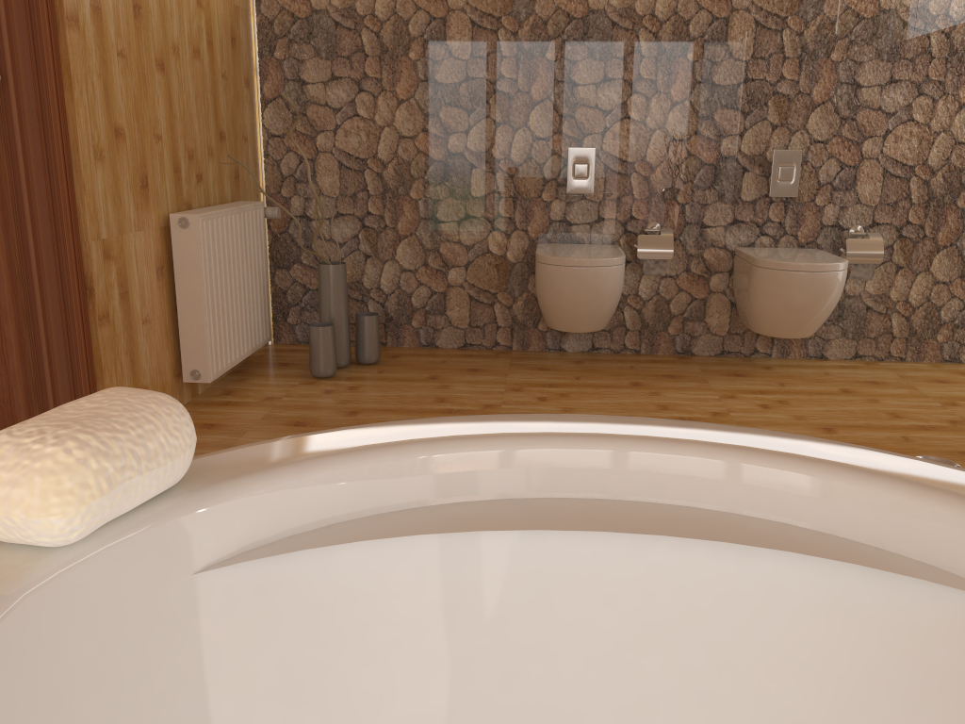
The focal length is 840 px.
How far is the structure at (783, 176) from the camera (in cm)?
362.3
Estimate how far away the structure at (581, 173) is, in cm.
368.8
